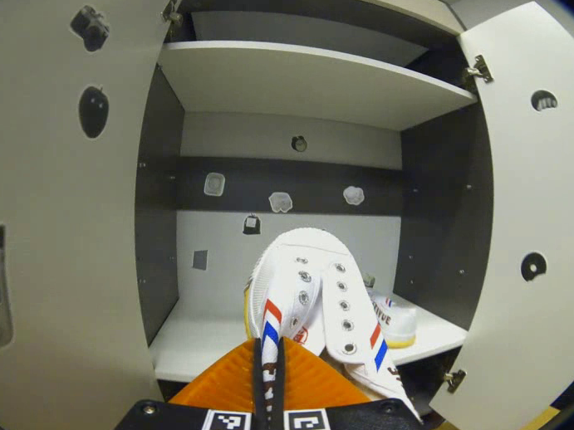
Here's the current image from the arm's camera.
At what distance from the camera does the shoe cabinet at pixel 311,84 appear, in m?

I'd estimate 0.354 m.

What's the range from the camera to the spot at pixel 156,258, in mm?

Looks like 353 mm.

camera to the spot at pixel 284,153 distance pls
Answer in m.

It's roughly 0.500 m from the lens.

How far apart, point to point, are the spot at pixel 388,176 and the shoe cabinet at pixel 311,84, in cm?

The distance is about 28.9 cm.

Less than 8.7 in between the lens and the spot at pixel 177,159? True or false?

False.

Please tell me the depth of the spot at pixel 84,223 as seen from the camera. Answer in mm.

I'd estimate 133 mm.

